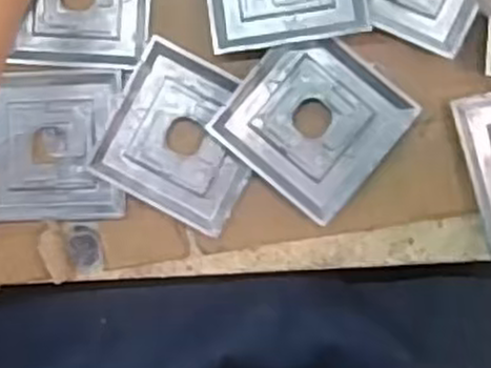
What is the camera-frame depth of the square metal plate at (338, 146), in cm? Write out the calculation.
Edges: (253, 69), (375, 170)
True span parallel to the image plane ≈ 9.4 cm
Span in the image = sqrt((375 - 253)^2 + (170 - 69)^2) = 158 px
Focal length ≈ 780 px
Depth = focal length * true span / span in the image = 780 * 9.4 / 158 = 46.4 cm
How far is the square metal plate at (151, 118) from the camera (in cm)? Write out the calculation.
Edges: (119, 105), (250, 176)
True span parallel to the image plane ≈ 9.0 cm
Span in the image = sqrt((250 - 119)^2 + (176 - 105)^2) = 149 px
Depth = focal length * true span / span in the image = 780 * 9.0 / 149 = 47.1 cm
